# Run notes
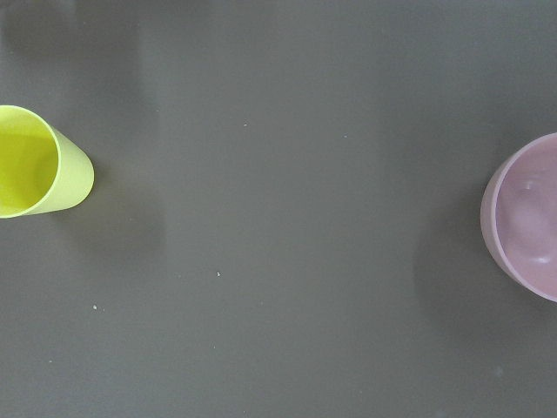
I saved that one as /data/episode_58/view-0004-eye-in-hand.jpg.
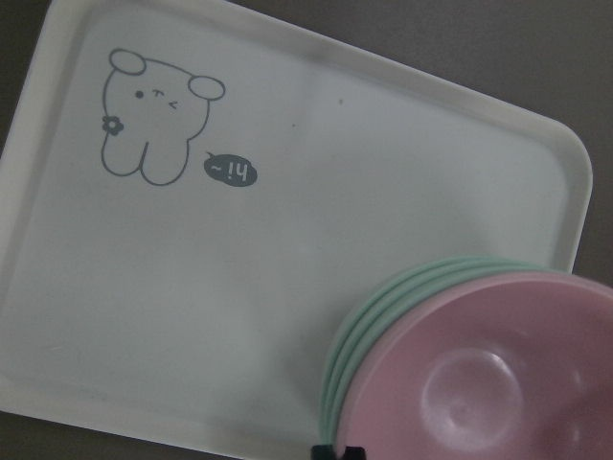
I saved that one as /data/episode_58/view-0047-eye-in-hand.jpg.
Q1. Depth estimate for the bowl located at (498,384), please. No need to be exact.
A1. The bowl located at (498,384) has a depth from the camera of 22 centimetres.

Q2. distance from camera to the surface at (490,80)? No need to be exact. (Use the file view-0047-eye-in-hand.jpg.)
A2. From where the picture was taken, the surface at (490,80) is about 26 centimetres away.

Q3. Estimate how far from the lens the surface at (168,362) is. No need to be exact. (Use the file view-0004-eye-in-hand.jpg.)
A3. The surface at (168,362) has a depth from the camera of 34 centimetres.

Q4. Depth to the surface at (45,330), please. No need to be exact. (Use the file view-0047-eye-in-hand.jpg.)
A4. Seen from the camera, the surface at (45,330) lies at a depth of 22 centimetres.

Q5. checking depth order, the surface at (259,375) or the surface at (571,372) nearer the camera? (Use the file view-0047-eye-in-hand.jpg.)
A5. Of the surface at (259,375) and the surface at (571,372), the lower depth value goes to the surface at (571,372).

